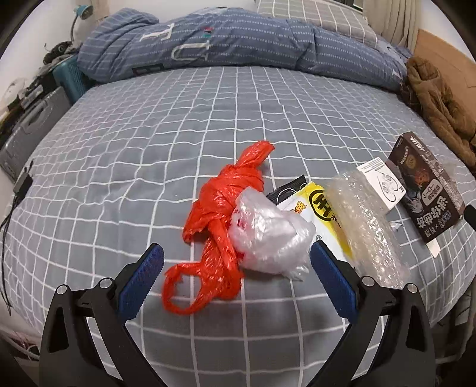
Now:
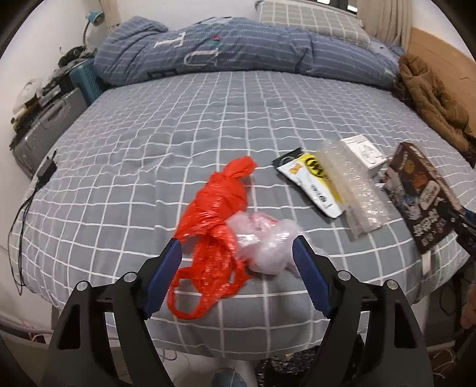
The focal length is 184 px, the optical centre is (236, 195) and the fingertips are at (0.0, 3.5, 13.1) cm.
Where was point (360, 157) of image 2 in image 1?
[379, 193]
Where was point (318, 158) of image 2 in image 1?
[325, 191]
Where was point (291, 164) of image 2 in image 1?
[291, 201]
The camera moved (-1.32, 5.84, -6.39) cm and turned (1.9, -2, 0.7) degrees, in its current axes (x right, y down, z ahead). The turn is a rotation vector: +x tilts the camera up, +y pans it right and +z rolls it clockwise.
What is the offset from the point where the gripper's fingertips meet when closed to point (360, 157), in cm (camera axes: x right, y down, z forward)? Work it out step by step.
In image 1: (379, 193)
Lens distortion: too large to triangulate
Depth by eye ~ 22.8 cm
Right of the camera ~ 18.9 cm
Down from the camera ~ -5.8 cm
From the fingertips = (right, down, depth) - fingertips = (18.9, -5.8, 22.8) - (0.0, 3.5, 13.1) = (18.9, -9.3, 9.7) cm
Between the fingers? no
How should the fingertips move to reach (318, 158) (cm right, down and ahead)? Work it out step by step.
In image 1: (325, 191)
Lens distortion: too large to triangulate
Depth by eye ~ 24.6 cm
Right of the camera ~ 12.0 cm
Down from the camera ~ -5.5 cm
From the fingertips = (right, down, depth) - fingertips = (12.0, -5.5, 24.6) - (0.0, 3.5, 13.1) = (12.0, -9.0, 11.5) cm
Between the fingers? no
